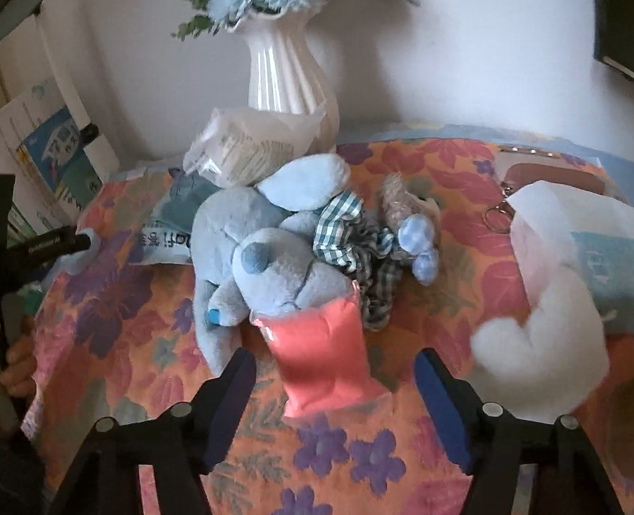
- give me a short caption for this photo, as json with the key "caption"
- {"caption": "plush toys and packets on a floral tablecloth"}
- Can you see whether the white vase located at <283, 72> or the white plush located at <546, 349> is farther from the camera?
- The white vase.
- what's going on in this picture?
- a gripper's two dark jaws reach toward a table with a flowery cloth, where soft toys, a bright packet and some plastic packages sit in front of a white vase.
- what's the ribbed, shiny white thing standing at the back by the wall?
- it's a vase with pale blue flowers in it.
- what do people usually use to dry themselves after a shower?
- a towel
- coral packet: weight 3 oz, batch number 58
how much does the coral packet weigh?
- 3 oz
